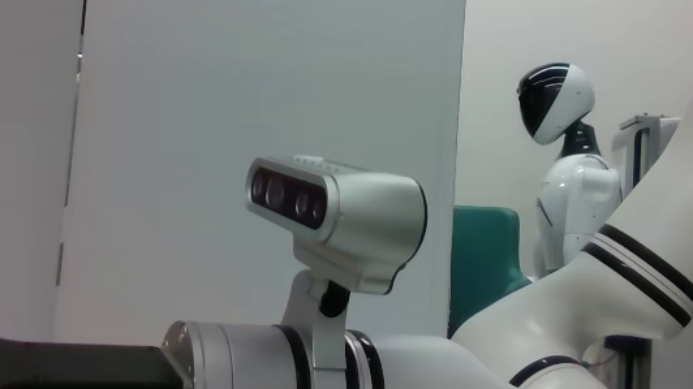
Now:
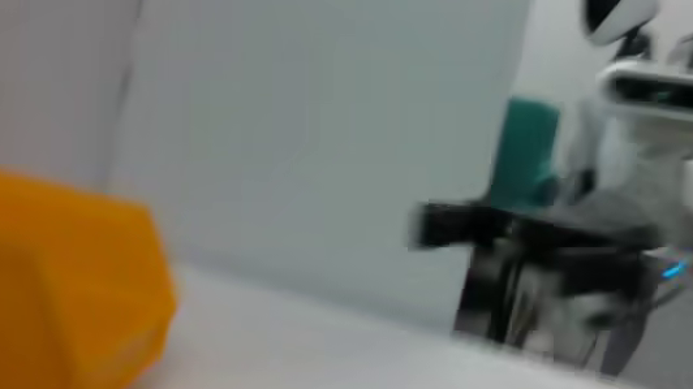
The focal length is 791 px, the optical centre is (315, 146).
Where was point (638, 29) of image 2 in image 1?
[579, 122]
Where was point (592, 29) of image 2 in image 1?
[533, 129]
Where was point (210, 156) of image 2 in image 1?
[156, 324]
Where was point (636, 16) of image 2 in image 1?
[573, 110]
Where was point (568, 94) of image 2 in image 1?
[525, 194]
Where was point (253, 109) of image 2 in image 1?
[195, 267]
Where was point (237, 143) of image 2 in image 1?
[183, 305]
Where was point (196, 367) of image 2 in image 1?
out of view
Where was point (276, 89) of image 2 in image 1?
[216, 241]
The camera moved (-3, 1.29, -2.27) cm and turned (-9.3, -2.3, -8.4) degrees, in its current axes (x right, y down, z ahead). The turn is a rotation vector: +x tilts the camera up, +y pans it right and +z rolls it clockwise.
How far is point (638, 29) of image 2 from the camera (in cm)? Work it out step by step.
Same point in image 1: (579, 122)
Lens distortion: small
With the camera's turn undone = (579, 122) rotated by (9.3, 2.3, 8.4) degrees = (629, 34)
Shift in x = 629 − 638 = -9 px, too small to triangulate
Estimated depth ≈ 205.0 cm
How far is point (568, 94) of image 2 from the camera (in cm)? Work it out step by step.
Same point in image 1: (525, 194)
Lens distortion: small
With the camera's turn undone = (525, 194) rotated by (9.3, 2.3, 8.4) degrees = (559, 99)
Shift in x = 559 − 568 = -9 px, too small to triangulate
Estimated depth ≈ 241.2 cm
